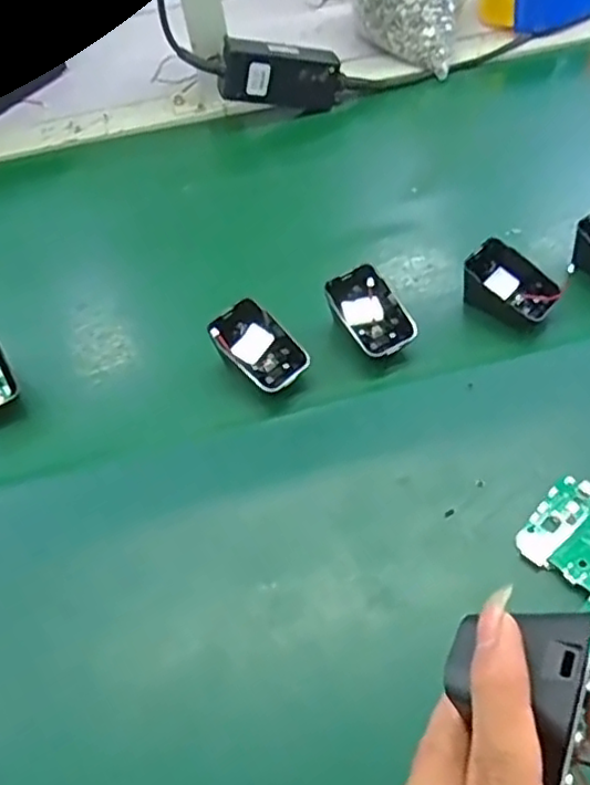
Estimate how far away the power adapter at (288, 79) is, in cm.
69.4
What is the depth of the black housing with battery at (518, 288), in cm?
52.2
